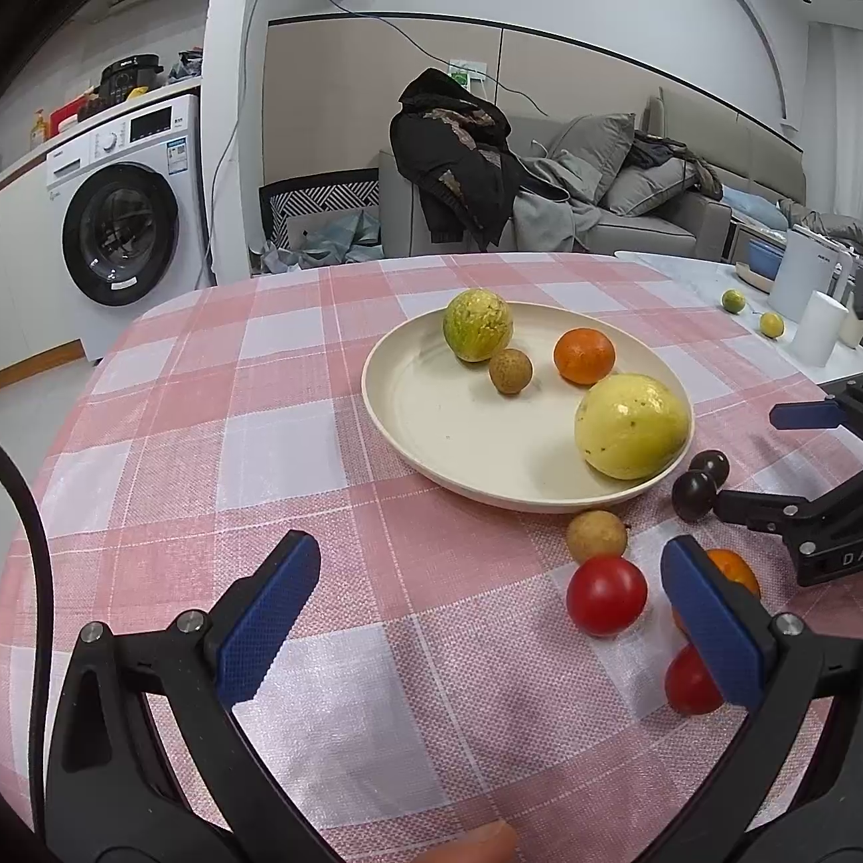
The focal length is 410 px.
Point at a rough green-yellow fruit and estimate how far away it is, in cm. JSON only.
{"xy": [630, 427], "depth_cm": 20.5}
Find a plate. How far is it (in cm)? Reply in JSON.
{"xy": [501, 451], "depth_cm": 25.6}
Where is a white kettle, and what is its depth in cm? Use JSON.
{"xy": [811, 255], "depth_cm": 76.9}
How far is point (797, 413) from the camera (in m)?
0.23
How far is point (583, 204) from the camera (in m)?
1.49
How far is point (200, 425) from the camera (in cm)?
24.8
